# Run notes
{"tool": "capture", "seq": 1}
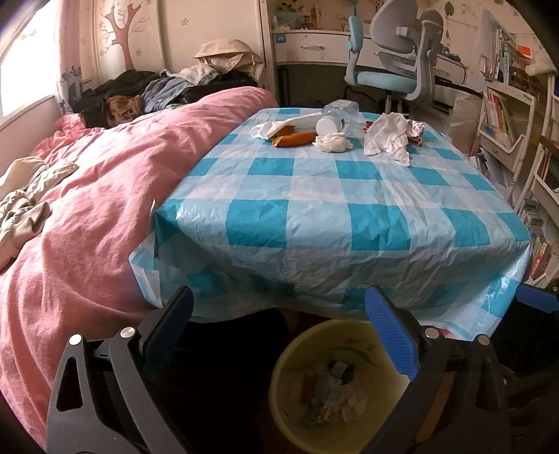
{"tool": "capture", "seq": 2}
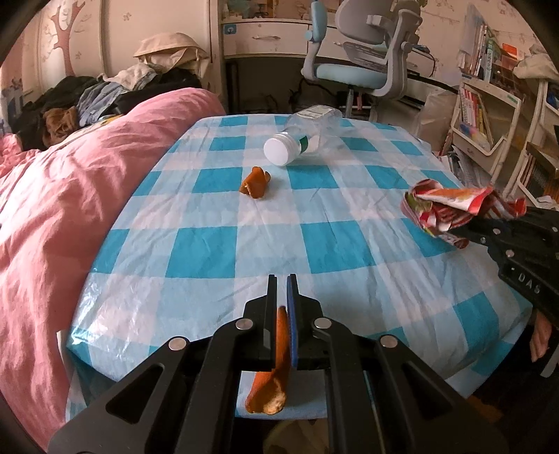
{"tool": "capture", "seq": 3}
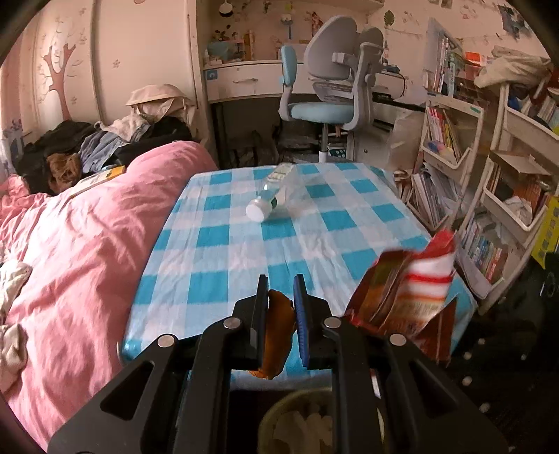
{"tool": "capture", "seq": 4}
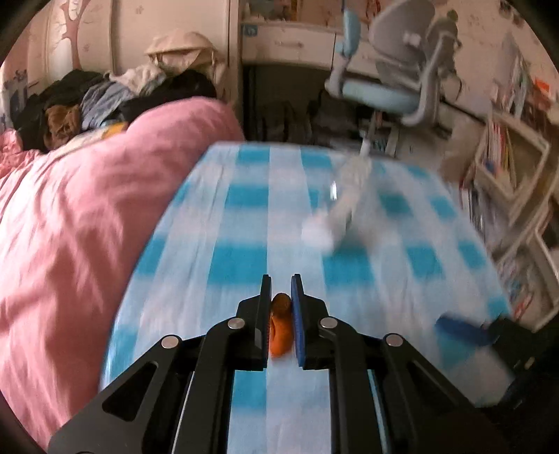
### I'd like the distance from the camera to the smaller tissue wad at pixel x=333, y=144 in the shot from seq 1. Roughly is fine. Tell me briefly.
That's 30 centimeters.

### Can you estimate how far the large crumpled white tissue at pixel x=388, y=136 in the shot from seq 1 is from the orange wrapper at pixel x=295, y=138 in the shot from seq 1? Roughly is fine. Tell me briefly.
Around 16 centimeters, point to point.

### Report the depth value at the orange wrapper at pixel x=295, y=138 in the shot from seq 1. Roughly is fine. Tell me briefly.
Looks like 32 centimeters.

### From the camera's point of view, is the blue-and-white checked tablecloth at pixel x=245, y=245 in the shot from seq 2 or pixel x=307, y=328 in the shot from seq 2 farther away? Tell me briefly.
Probably the blue-and-white checked tablecloth at pixel x=245, y=245 in the shot from seq 2.

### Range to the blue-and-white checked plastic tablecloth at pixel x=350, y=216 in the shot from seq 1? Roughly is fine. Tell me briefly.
Roughly 19 centimeters.

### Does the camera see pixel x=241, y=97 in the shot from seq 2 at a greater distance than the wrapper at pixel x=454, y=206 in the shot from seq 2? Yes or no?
Yes.

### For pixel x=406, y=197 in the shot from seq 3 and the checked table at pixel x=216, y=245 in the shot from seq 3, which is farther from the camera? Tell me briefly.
Pixel x=406, y=197 in the shot from seq 3.

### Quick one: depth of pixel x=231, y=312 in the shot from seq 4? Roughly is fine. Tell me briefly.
I'd estimate 17 centimeters.

